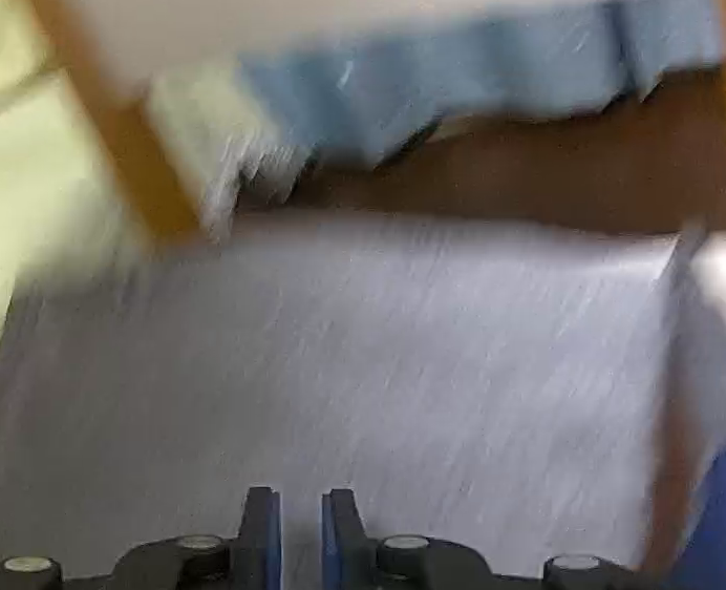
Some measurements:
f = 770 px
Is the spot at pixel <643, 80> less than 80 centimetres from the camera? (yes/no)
no
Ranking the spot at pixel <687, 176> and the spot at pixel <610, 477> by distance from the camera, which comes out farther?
spot at pixel <687, 176>
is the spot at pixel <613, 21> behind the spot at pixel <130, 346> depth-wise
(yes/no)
yes
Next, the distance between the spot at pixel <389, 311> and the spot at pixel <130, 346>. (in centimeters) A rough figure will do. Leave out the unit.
9
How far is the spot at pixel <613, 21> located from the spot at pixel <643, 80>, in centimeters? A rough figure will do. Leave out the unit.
13
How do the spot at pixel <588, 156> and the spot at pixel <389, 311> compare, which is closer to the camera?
spot at pixel <389, 311>
